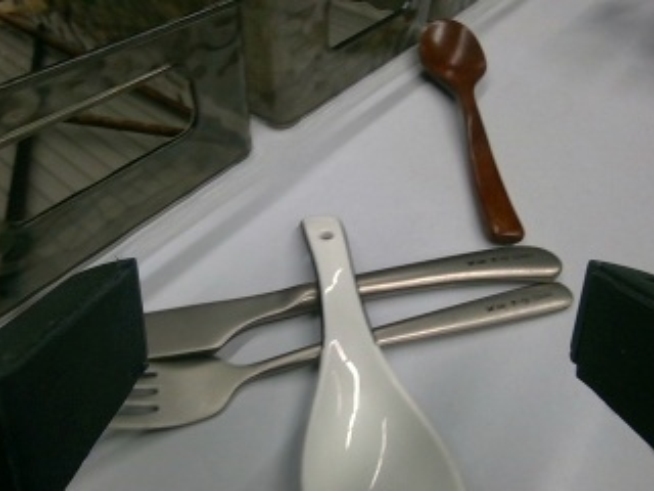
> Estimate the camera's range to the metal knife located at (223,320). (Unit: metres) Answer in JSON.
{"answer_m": 0.162}
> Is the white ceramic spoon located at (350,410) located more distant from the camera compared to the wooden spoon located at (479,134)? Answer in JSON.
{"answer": false}
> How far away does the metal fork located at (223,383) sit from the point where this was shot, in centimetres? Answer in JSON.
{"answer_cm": 15.0}
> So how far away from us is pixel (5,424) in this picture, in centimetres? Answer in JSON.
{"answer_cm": 5.2}
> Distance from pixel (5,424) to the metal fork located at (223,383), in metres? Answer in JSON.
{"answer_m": 0.101}
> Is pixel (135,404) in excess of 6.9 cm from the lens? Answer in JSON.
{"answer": true}
